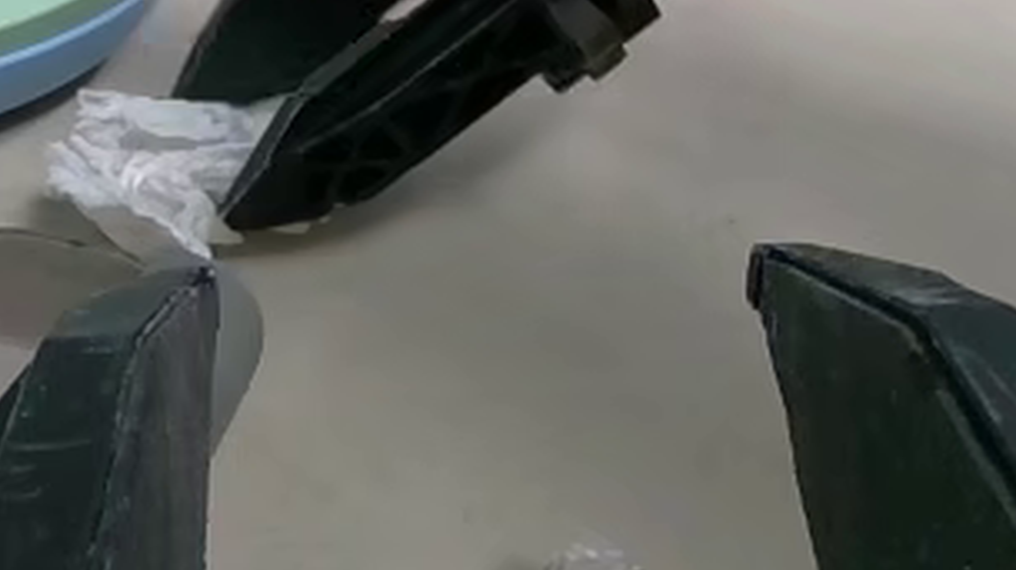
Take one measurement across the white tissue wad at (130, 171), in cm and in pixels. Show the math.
True size: about 3.7 cm
Edge pixels: (47, 167), (233, 178)
Apparent size = sqrt((233 - 47)^2 + (178 - 167)^2) = 186 px
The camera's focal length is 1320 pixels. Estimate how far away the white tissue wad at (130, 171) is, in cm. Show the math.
Distance = focal length * true size / apparent size = 1320 * 3.7 / 186 = 26.3 cm
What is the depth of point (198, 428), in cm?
9.6
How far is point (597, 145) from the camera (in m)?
0.315
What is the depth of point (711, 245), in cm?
27.9
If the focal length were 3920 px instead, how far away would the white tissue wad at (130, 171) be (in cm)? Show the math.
Distance = focal length * true size / apparent size = 3920 * 3.7 / 186 = 78.0 cm
